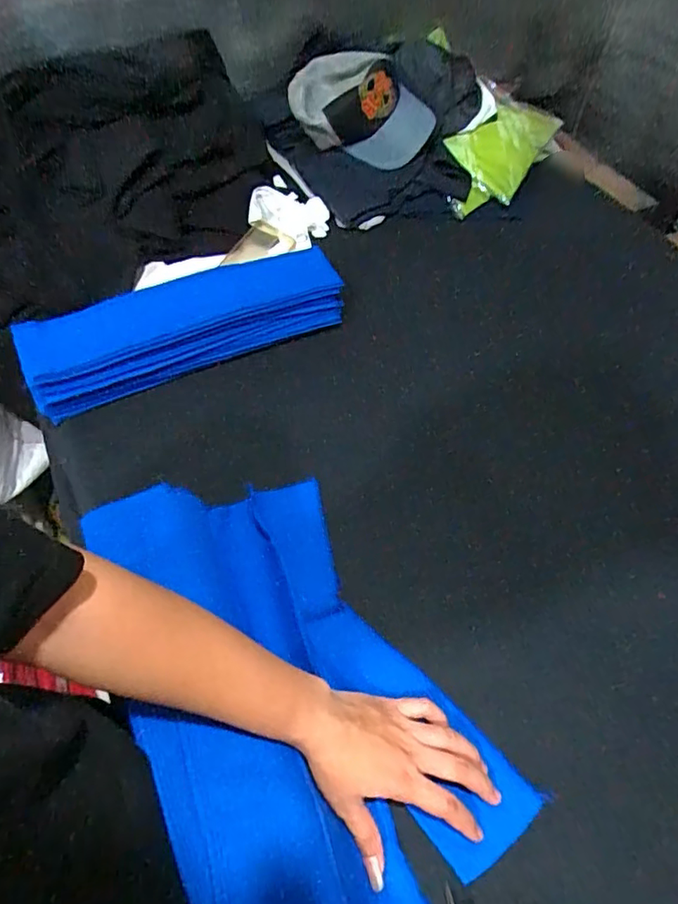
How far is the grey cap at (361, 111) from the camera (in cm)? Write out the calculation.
Opposite edges: (315, 57), (404, 165)
Actual size: about 24.4 cm
Apparent size = sqrt((404 - 315)^2 + (165 - 57)^2) = 140 px
Focal length: about 530 px
Distance from the camera = focal length * actual size / apparent size = 530 * 24.4 / 140 = 92.4 cm
